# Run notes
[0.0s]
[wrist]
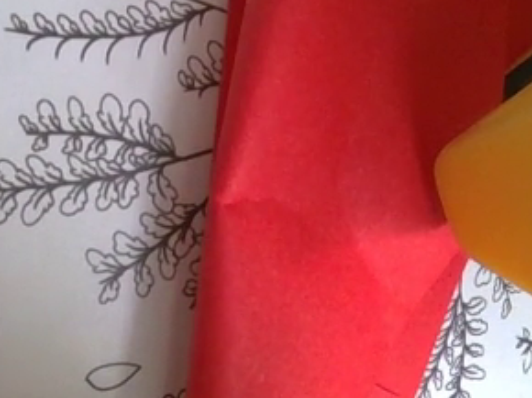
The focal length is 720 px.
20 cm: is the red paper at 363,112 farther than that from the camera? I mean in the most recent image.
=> No.
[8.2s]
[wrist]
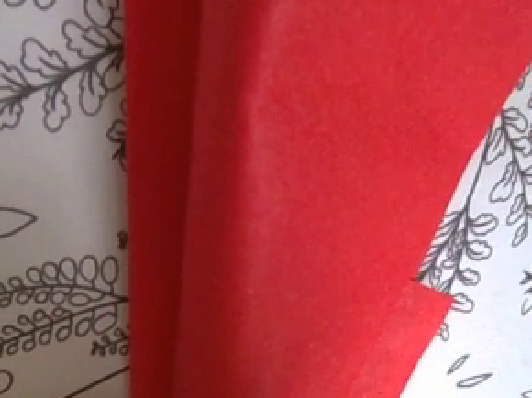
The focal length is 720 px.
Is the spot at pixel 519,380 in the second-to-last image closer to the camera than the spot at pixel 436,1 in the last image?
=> No.
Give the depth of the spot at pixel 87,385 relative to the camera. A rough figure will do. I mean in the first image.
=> 9 cm.
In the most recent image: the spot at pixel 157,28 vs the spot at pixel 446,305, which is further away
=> The spot at pixel 446,305.
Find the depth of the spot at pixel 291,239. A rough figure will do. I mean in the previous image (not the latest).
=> 10 cm.
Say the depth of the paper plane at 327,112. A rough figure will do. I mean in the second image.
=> 8 cm.
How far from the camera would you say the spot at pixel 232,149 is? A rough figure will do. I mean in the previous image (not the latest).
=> 9 cm.
